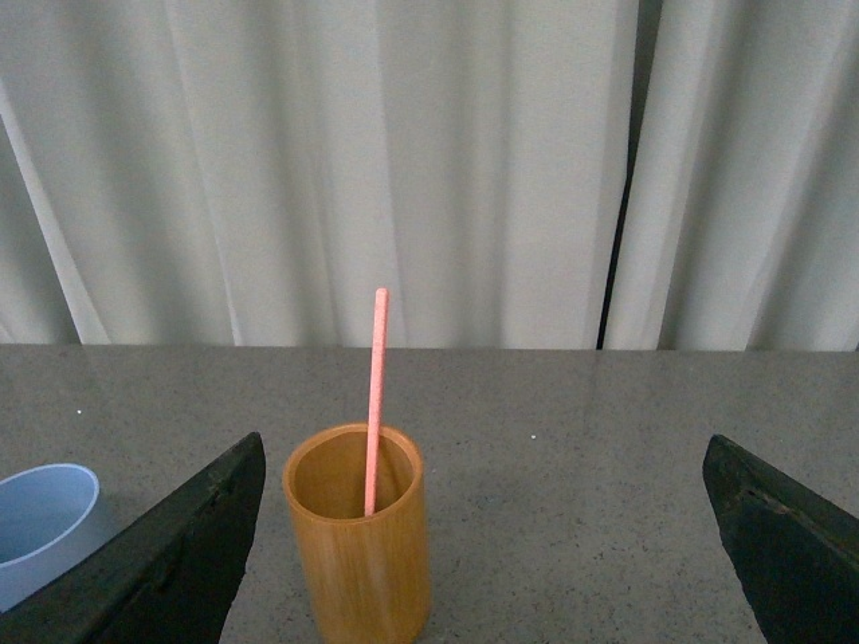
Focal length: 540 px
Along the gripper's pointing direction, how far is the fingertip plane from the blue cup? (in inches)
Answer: 6.5 inches.
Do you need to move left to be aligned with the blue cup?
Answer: Yes.
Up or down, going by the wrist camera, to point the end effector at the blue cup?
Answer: Down.
